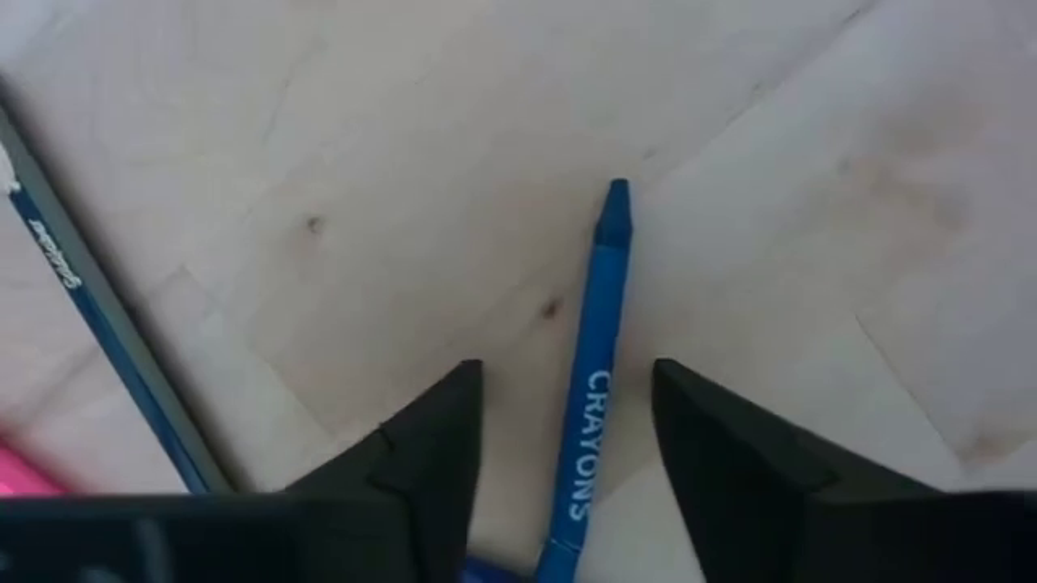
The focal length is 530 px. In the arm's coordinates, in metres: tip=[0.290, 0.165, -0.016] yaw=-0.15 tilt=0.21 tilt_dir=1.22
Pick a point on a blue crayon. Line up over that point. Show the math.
Blue crayon: at (603, 308)
Going straight down, the gripper lands at: (571, 387)
Error right in the picture ≈ 0.004 m
Error up in the picture ≈ 0.019 m
Picture right, in the arm's axes = (cos(yaw), sin(yaw)) = (cos(-0.15), sin(-0.15)) = (0.989, -0.149)
Picture up, in the arm's axes = (-sin(yaw), cos(yaw)) = (0.149, 0.989)
Move = error right * picture right + error up * picture up = 0.004 * (0.989, -0.149) + 0.019 * (0.149, 0.989) = (0.007, 0.018) m
New position = tip + move = (0.290, 0.165) + (0.007, 0.018) = (0.297, 0.183) m
Length of the move = sqrt(0.007^2 + 0.018^2) = 0.019 m
Already lined up (within 0.02 m)? 0.019 < 0.02, so yes
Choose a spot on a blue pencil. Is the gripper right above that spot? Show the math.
Blue pencil: at (98, 326)
Going straight down, the gripper lands at: (571, 387)
Error right in the picture ≈ -0.089 m
Error up in the picture ≈ 0.016 m
Picture right, in the arm's axes = (cos(yaw), sin(yaw)) = (cos(-0.15), sin(-0.15)) = (0.989, -0.149)
Picture up, in the arm's axes = (-sin(yaw), cos(yaw)) = (0.149, 0.989)
Move = error right * picture right + error up * picture up = -0.089 * (0.989, -0.149) + 0.016 * (0.149, 0.989) = (-0.086, 0.029) m
New position = tip + move = (0.290, 0.165) + (-0.086, 0.029) = (0.204, 0.194) m
Length of the move = sqrt((-0.086)^2 + 0.029^2) = 0.091 m
Lined up (within 0.02 m)? 0.091 >= 0.02, so no
